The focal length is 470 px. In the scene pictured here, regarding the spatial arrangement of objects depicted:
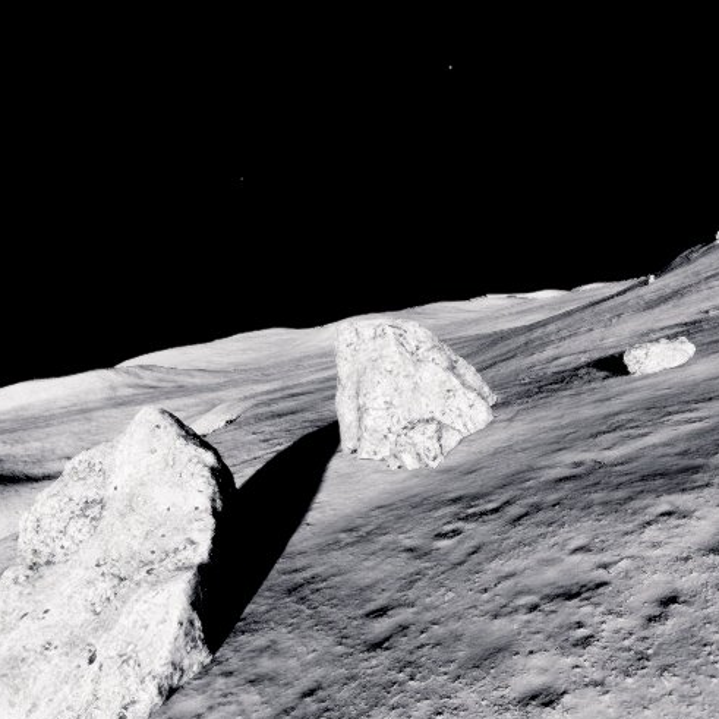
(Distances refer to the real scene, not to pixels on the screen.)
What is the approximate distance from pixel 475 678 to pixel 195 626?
245 inches

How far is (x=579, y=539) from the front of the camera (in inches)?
343

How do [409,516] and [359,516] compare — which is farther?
[359,516]

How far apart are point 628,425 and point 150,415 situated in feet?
46.4

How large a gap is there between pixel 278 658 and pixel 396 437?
9.93 meters

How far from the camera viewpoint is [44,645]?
32.6 ft

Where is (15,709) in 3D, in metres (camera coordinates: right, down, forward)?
(-6.23, 6.39, 8.97)

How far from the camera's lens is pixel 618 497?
9465 millimetres

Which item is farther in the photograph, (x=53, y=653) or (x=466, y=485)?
(x=466, y=485)

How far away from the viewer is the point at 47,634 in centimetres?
1015

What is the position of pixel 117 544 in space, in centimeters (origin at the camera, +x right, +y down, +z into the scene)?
(-589, 455, 1191)

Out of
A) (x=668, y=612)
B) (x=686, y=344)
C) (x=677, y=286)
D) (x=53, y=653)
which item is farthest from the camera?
(x=677, y=286)

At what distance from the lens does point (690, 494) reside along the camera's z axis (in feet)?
27.8

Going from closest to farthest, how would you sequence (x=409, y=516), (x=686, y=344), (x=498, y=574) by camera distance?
(x=498, y=574) < (x=409, y=516) < (x=686, y=344)

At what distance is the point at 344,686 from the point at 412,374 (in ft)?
39.6

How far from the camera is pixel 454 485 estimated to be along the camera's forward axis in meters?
14.6

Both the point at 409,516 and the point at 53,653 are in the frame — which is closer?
the point at 53,653

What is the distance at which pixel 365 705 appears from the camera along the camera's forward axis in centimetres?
721

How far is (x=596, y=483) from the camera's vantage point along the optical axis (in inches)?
417

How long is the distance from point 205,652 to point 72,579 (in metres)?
3.70

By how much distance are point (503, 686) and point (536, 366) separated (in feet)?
84.6

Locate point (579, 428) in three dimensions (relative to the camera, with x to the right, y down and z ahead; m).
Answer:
(7.25, 2.29, 15.04)

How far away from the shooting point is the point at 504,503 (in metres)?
11.8
